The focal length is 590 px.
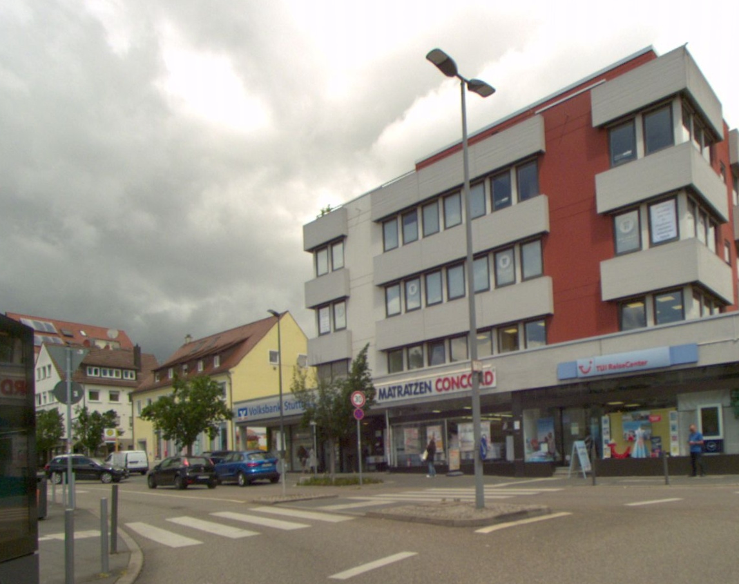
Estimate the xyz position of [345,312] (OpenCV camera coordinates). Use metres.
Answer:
(-1.30, 1.33, 35.91)

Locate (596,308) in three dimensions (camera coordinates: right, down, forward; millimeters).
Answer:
(9452, 621, 24175)

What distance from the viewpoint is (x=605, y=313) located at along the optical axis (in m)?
23.8

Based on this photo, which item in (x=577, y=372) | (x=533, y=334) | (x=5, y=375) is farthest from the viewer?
(x=5, y=375)

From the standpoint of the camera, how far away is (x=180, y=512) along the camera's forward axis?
49.4 feet

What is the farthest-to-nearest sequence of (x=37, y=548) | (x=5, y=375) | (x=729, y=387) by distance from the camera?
(x=5, y=375) → (x=729, y=387) → (x=37, y=548)

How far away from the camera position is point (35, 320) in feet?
240

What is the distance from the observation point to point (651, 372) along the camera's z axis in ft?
61.6

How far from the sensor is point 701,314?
22.3 metres

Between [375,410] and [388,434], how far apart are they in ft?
11.1

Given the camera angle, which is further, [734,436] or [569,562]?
[734,436]

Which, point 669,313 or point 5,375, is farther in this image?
point 5,375

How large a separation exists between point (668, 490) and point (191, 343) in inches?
2187

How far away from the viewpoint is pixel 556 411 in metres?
24.3

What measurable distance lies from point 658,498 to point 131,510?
1427cm

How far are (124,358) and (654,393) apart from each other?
61.3 meters

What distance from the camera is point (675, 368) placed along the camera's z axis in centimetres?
1826

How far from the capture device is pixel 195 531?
11416 mm

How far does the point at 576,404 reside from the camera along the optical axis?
2075 centimetres

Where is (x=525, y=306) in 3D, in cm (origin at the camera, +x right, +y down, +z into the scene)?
(699, 61, 2618)

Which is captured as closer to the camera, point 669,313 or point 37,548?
point 37,548

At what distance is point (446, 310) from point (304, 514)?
58.8 ft

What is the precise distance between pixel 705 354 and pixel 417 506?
11105 mm
